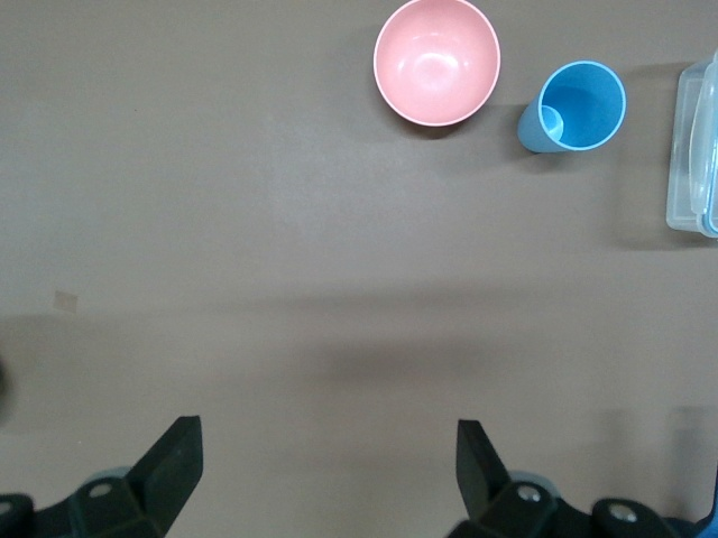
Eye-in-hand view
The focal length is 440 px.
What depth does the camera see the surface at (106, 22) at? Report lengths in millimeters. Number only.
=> 518
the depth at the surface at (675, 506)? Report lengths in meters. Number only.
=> 0.57
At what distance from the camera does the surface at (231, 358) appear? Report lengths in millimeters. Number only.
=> 563
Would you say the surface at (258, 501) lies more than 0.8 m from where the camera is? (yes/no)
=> no
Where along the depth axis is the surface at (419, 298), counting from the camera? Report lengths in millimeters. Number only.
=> 547
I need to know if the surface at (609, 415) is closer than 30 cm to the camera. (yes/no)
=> no
